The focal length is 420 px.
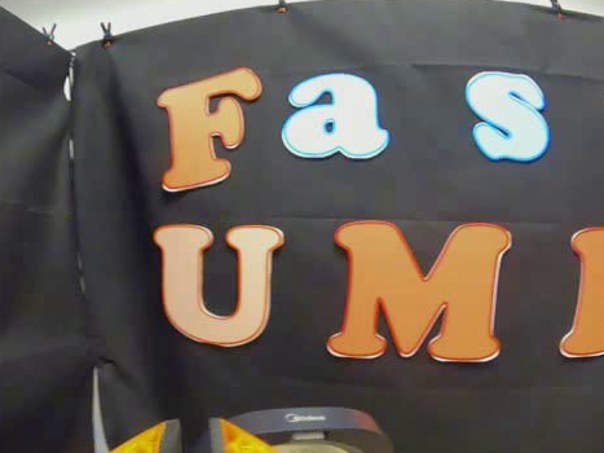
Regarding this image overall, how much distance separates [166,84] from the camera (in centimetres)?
100.1

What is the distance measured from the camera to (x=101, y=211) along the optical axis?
0.999m

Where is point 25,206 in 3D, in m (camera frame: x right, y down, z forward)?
(-0.638, -0.062, 0.808)

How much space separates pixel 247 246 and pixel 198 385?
0.407 meters

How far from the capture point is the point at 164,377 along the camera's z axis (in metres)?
0.986

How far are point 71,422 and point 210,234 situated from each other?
2.169 feet

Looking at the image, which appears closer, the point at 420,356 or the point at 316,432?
the point at 316,432

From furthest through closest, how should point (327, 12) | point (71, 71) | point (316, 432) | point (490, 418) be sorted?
point (71, 71) → point (327, 12) → point (490, 418) → point (316, 432)

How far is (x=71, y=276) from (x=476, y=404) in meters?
1.043

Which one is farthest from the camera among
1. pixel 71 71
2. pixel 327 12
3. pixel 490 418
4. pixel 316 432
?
pixel 71 71

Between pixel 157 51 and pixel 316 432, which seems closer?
pixel 316 432

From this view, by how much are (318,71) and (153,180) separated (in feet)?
1.685

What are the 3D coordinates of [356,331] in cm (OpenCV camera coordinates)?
(12.1, 24.4, 83.7)

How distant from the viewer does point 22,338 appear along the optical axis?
719 mm

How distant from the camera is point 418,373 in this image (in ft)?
2.624

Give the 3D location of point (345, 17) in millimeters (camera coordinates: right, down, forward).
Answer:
(148, -598, 939)

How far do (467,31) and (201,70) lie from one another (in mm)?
700

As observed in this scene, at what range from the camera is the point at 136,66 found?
3.381ft

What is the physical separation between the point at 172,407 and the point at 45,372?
0.362m

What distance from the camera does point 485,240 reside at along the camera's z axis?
2.623ft

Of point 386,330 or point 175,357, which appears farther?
point 175,357

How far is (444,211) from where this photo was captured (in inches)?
32.71

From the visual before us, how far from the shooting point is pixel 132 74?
102.9 cm
